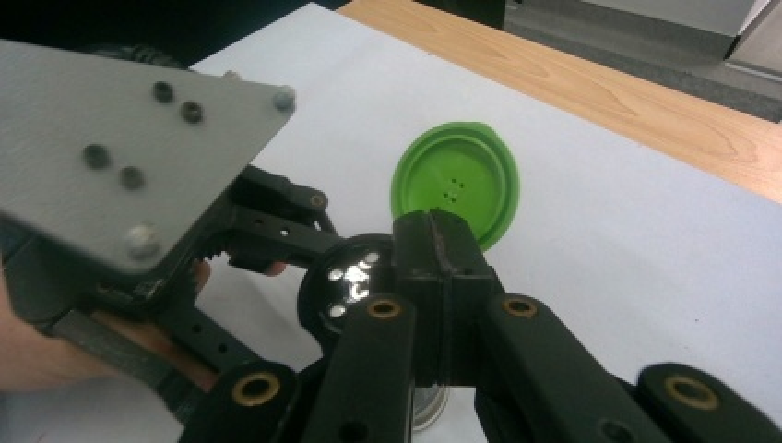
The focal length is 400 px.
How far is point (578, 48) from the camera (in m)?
1.41
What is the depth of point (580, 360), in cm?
6.6
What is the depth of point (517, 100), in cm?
31.0
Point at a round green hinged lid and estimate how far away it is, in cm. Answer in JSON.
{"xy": [458, 185], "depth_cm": 12.1}
